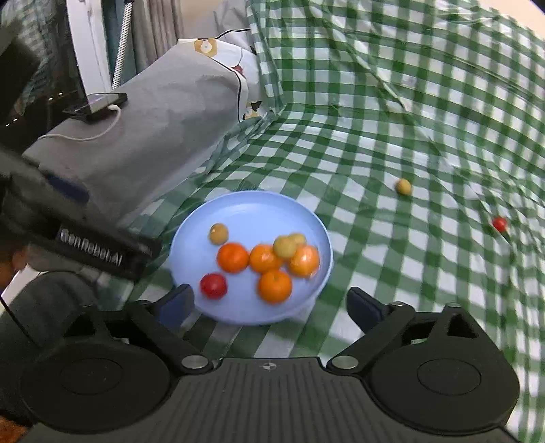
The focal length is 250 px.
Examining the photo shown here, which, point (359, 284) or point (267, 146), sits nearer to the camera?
point (359, 284)

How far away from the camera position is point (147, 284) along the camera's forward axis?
29.2cm

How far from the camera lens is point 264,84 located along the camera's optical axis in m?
0.526

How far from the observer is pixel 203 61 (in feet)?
1.466

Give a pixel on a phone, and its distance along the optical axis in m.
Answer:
(102, 102), 0.299 m

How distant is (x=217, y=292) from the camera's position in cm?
27.0

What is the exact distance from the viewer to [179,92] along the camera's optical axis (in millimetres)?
390

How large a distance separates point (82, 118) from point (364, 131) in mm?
552

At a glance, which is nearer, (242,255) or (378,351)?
(378,351)

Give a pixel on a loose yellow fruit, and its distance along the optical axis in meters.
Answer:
[403, 186], 0.395 meters

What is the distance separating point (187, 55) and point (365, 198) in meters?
0.470

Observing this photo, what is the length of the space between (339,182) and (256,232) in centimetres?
16.9

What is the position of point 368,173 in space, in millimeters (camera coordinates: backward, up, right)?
(-430, 99, 174)

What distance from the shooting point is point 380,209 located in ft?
1.251

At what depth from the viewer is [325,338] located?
0.821ft

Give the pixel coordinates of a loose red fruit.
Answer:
(500,224)

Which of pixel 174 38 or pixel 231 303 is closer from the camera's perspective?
pixel 231 303

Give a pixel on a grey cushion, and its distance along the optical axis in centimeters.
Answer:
[163, 119], 36.5 centimeters

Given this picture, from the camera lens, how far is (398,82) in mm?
461

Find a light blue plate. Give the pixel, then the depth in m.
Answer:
(252, 211), 0.363 m

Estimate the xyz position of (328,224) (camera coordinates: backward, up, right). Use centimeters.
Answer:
(-36.6, 0.5, 8.3)

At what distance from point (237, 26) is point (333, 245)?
1.956ft
